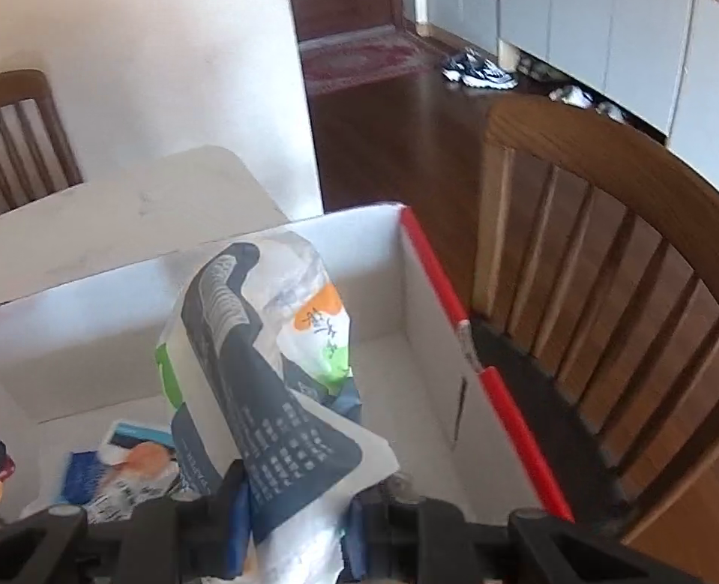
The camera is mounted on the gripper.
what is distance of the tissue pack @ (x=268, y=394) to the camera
About 4.8 inches.
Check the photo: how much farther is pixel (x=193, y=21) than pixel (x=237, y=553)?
About 39.0 inches.
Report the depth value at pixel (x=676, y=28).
About 55.6 inches.
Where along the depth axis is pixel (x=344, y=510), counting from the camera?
About 4.5 inches.
